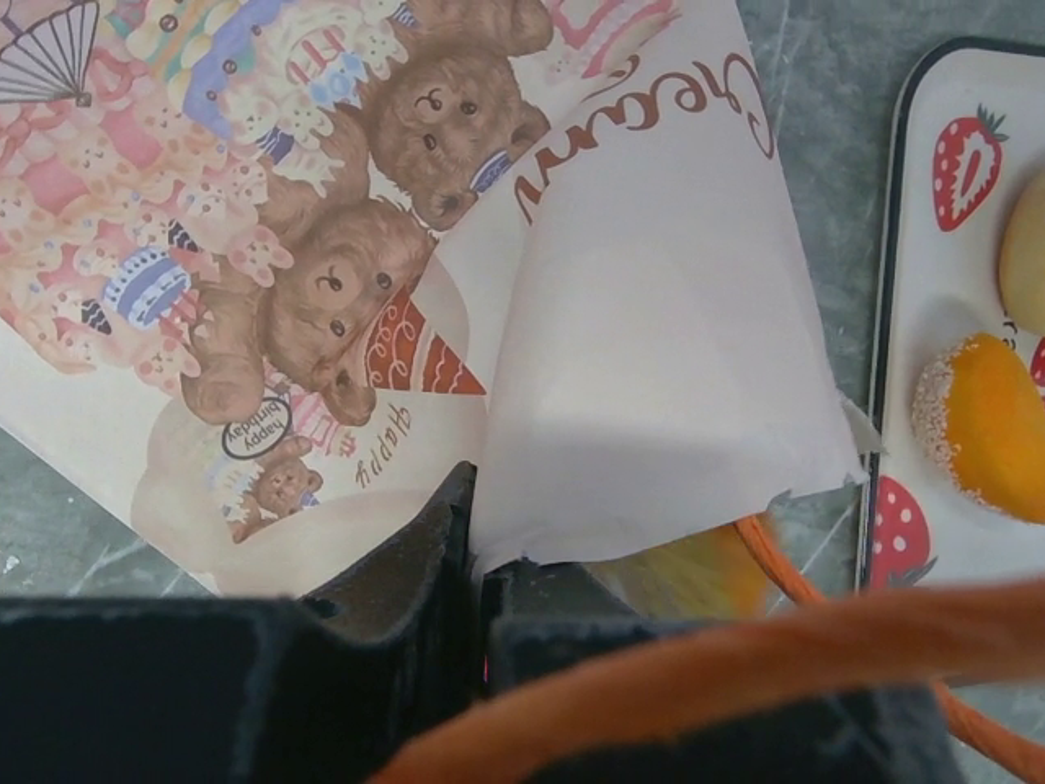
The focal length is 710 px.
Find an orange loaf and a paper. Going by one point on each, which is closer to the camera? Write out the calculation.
Orange loaf: pixel (988, 427), depth: about 33.8 cm
Paper: pixel (315, 245), depth: about 28.2 cm
Compare the depths: 28.2 < 33.8
Closer to the camera: paper
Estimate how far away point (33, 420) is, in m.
0.274
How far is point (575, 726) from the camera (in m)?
0.031
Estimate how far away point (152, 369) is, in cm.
27.6
